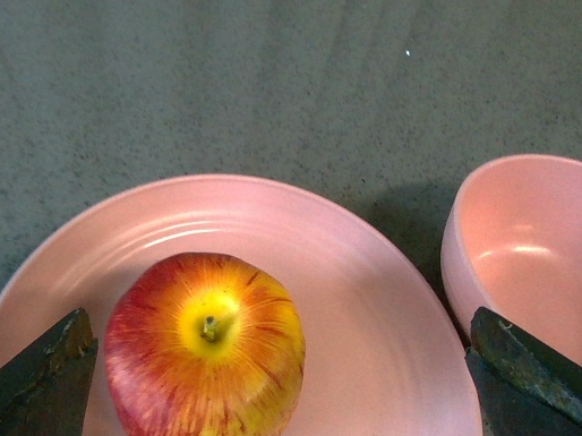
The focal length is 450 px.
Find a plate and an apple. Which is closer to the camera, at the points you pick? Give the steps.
Plate: at (369, 339), depth ≈ 21.0 cm
Apple: at (206, 360), depth ≈ 13.4 cm
Depths: 13.4 < 21.0
Answer: apple
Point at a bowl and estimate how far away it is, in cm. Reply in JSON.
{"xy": [523, 258], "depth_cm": 25.6}
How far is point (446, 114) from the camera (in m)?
0.347
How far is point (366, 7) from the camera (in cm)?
44.9
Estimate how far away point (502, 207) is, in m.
0.247
